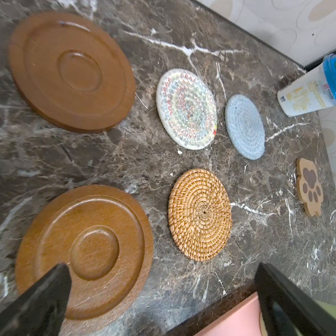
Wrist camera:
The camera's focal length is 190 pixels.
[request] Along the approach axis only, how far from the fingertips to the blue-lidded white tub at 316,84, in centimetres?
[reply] 31.8 centimetres from the fingertips.
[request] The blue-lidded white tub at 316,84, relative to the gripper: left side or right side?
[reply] Confirmed: right.
